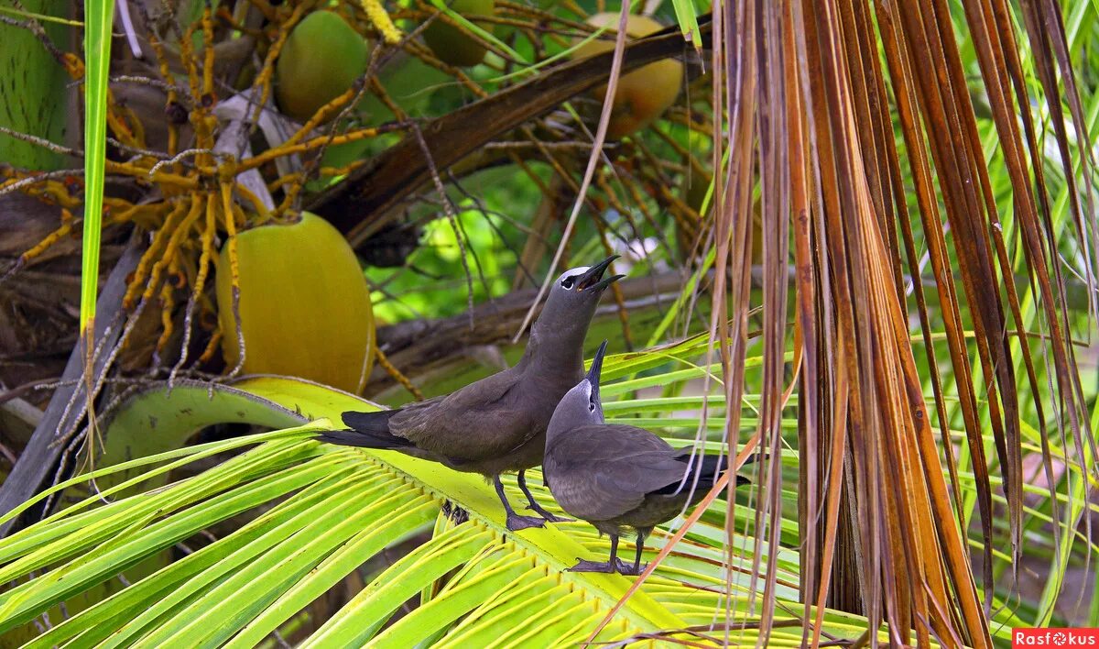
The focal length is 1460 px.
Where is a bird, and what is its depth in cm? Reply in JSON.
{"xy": [496, 401], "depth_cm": 136.7}
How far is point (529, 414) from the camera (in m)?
1.338
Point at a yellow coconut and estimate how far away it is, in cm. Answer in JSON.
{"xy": [298, 304], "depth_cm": 147.5}
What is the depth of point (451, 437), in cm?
131.8
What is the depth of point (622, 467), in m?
1.127
